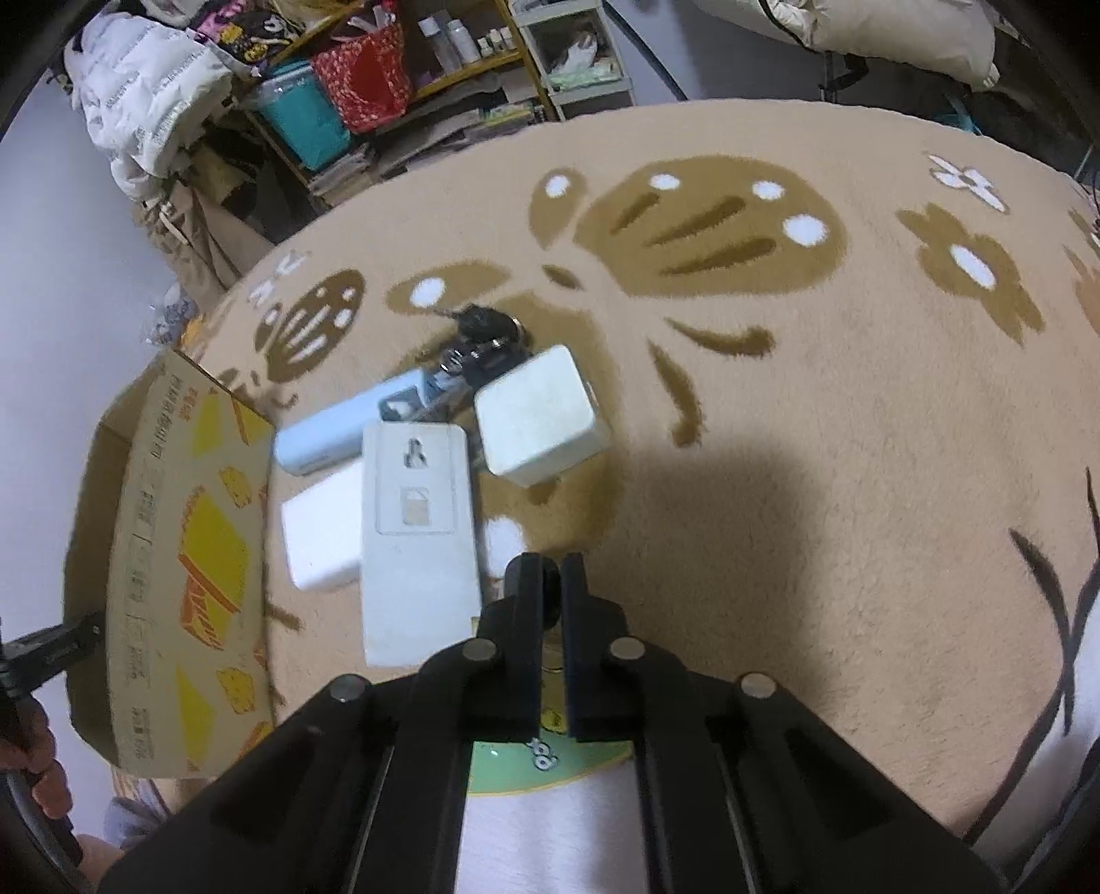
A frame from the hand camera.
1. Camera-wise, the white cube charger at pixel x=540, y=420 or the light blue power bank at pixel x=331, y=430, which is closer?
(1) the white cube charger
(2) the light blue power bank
(1) the white cube charger
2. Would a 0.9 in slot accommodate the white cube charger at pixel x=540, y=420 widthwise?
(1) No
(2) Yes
(1) No
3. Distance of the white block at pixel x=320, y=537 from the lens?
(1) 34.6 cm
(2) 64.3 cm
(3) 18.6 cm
(3) 18.6 cm
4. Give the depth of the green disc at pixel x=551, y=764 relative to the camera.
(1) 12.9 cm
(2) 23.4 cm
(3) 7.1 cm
(1) 12.9 cm
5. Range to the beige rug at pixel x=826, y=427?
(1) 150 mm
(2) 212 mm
(1) 150 mm
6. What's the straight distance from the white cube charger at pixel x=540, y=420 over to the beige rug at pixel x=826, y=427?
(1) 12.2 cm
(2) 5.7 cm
(1) 12.2 cm
